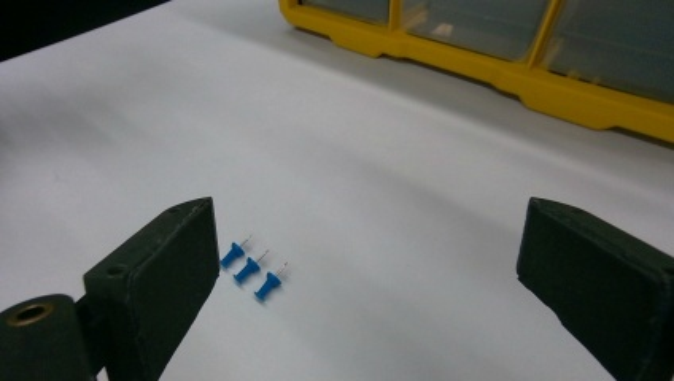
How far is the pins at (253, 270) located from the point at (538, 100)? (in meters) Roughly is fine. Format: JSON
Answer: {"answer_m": 0.23}
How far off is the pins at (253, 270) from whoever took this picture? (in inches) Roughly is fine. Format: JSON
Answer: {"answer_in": 7}
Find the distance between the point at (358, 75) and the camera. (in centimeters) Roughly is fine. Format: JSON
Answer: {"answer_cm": 31}
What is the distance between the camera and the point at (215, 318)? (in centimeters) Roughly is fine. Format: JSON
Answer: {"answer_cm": 17}
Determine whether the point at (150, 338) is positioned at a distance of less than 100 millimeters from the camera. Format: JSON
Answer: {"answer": true}
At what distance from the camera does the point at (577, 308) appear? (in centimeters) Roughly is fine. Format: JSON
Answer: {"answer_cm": 8}
